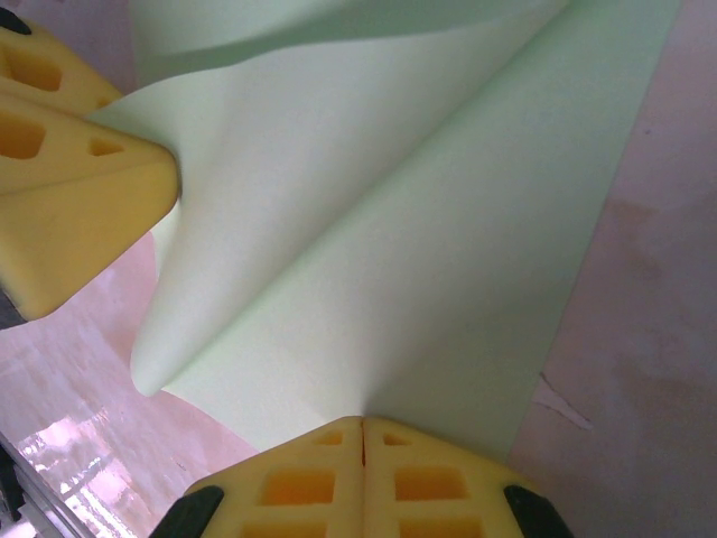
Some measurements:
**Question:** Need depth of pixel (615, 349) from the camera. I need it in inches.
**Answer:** Maybe 2.4 in.

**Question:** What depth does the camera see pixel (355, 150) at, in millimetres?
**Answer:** Roughly 71 mm.

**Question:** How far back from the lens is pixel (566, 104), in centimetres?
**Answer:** 5.4 cm.

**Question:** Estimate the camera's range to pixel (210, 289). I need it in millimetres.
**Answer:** The depth is 100 mm.

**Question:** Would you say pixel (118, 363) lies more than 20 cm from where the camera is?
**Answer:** no

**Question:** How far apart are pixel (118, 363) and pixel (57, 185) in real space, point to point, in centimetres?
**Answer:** Just about 10.6 cm.

